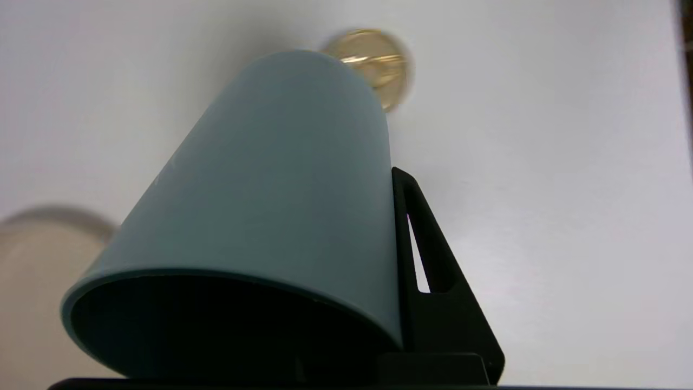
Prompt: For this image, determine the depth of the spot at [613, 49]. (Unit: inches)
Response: It's about 11.3 in away.

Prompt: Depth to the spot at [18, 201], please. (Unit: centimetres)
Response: 33.1 cm or so.

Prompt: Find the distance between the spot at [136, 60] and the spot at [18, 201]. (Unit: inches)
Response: Approximately 6.9 in.

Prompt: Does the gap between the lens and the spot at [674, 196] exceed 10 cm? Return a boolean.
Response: true

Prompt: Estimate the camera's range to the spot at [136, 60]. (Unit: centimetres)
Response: Roughly 31.8 cm.

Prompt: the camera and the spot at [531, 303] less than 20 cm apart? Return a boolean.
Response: false

